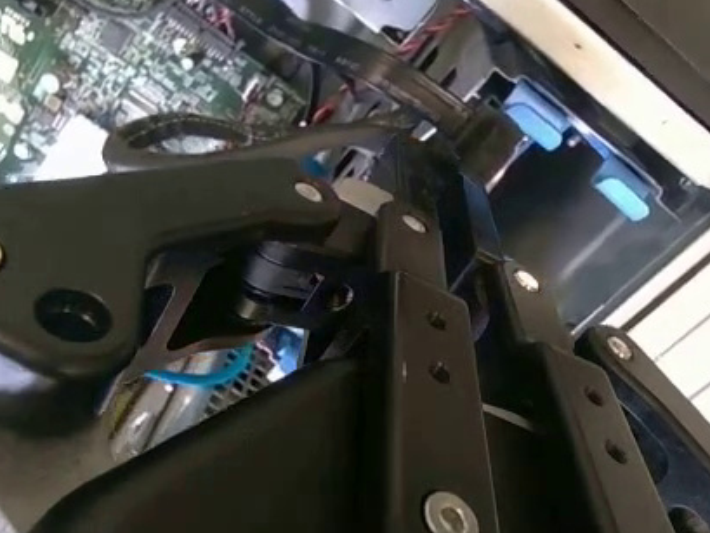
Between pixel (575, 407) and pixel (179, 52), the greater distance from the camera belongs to pixel (179, 52).
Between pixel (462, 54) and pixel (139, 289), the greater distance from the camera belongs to pixel (462, 54).
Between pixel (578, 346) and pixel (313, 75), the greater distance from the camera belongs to pixel (313, 75).
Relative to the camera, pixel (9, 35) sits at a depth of 311 millimeters.
